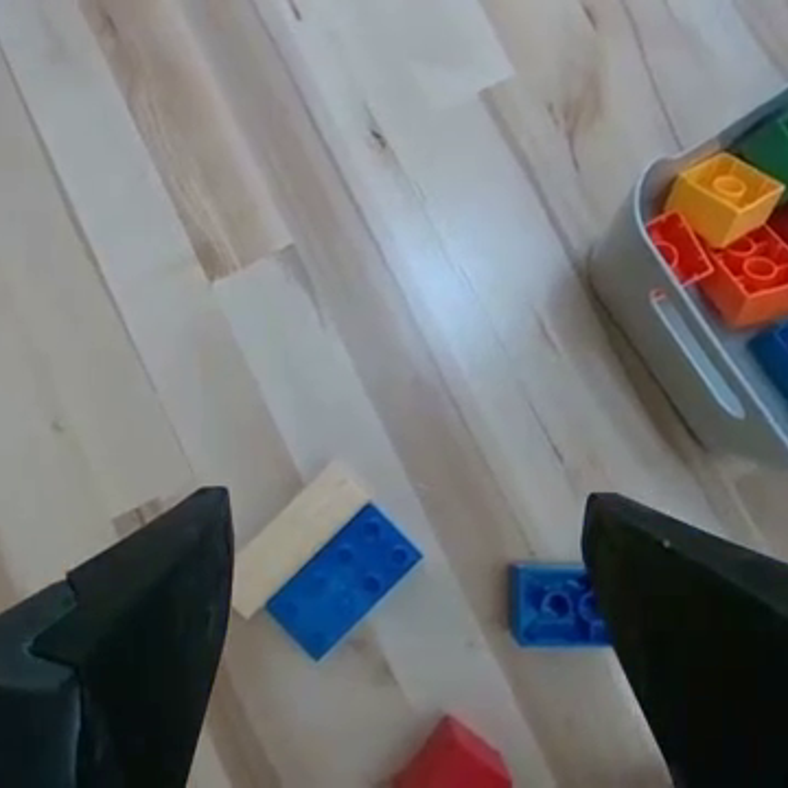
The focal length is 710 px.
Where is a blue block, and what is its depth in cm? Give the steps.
Location: (557, 603)
Edges: (559, 563), (559, 646)
Apparent size = 646 - 563 = 83 px
Actual size ≈ 3.4 cm
Depth = focal length · actual size / apparent size = 710 · 3.4 / 83 = 29.1 cm
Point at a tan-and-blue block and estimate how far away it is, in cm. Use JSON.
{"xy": [327, 574], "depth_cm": 30.3}
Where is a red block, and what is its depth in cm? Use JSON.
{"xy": [452, 754], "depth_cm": 28.6}
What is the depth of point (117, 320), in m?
0.334
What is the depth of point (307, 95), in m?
0.341
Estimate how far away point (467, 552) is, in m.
0.320
